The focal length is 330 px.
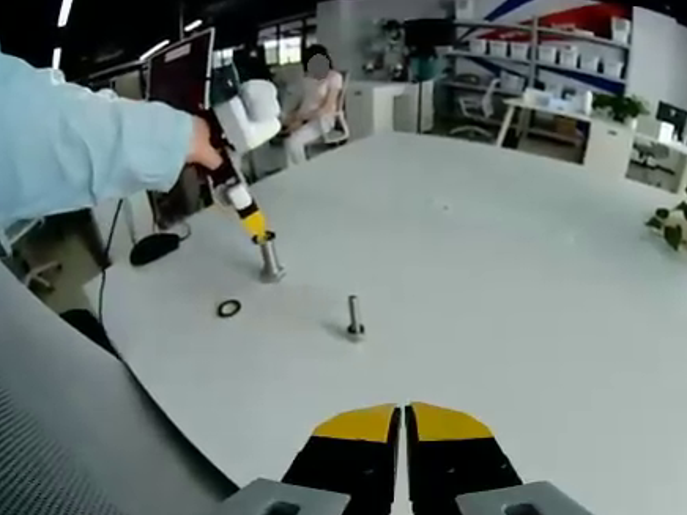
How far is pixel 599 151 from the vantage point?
80.37 inches

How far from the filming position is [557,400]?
26.2 cm

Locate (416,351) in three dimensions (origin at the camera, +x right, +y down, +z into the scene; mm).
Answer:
(78, 104, 347)

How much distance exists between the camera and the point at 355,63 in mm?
5364

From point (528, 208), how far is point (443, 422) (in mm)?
658

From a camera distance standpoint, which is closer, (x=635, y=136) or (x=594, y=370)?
(x=594, y=370)

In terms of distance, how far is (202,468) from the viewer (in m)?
0.251

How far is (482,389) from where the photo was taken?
0.294 m

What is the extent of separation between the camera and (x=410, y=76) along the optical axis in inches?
142.27

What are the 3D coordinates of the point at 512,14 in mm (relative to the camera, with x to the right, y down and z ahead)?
(2510, -3907, 3725)

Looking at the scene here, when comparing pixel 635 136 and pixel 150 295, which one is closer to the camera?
pixel 150 295

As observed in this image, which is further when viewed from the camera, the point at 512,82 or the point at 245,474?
the point at 512,82

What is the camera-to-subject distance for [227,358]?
362 millimetres

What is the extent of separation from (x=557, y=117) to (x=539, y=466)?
4967mm

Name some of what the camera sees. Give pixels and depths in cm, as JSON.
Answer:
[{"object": "metal cylinder", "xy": [270, 259], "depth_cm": 46.6}]

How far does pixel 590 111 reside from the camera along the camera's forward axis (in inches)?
87.09

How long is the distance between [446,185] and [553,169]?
414 millimetres

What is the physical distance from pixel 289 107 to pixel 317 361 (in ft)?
9.067
